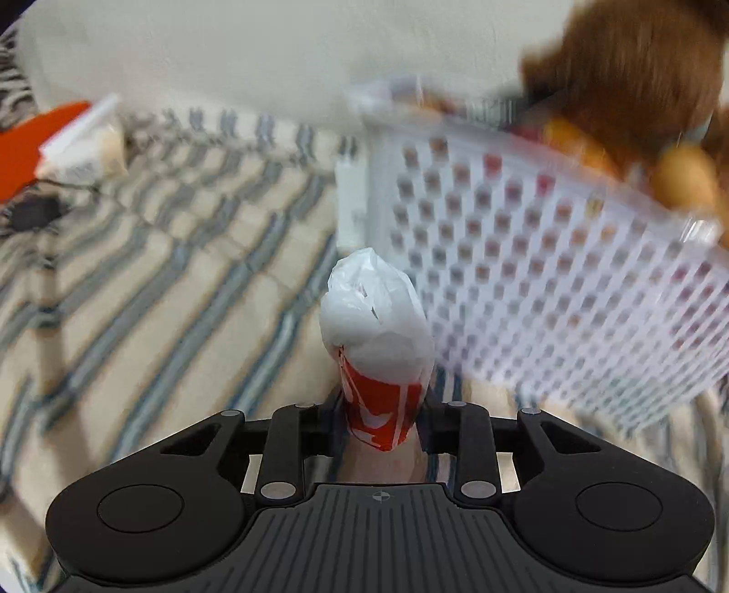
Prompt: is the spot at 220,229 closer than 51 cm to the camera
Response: yes

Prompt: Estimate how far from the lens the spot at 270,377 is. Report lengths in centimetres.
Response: Roughly 20.4 cm from the viewpoint.

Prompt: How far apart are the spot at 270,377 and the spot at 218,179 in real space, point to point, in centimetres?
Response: About 26.9 cm.

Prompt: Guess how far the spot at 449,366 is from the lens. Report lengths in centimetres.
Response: Estimated at 22.3 cm.

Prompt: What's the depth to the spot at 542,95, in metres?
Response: It's roughly 0.149 m from the lens.

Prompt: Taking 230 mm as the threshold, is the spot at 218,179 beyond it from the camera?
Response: yes

